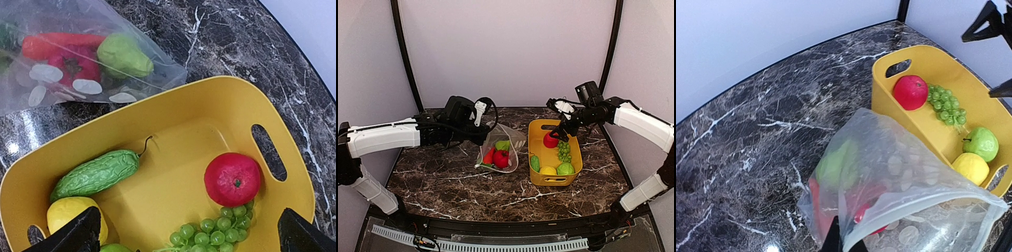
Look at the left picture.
Along the gripper's forward direction, how far do the fingertips have left to the bumpy green cucumber located at (95, 173), in centimetres? Number only.
=> 11.5
Along the gripper's forward direction, how far do the fingertips have left to the lemon located at (68, 213), in centimetres? Number only.
=> 5.9
Along the gripper's forward direction, how far do the fingertips have left to the red apple located at (232, 179), in centimetres? Number only.
=> 11.8
What left-right shift would put the TCP in line with the bumpy green cucumber located at (95, 173), in centimetres? Number only. Use signs: + is right.
=> -11.4
How big is the sideways gap from the hand to the lemon located at (68, 213), and which way, in centimetres? Number only. Count right as positive.
=> -13.2
Sideways distance, fingertips to the red apple located at (232, 179), in centimetres? Number only. Use signs: + is right.
=> +5.0
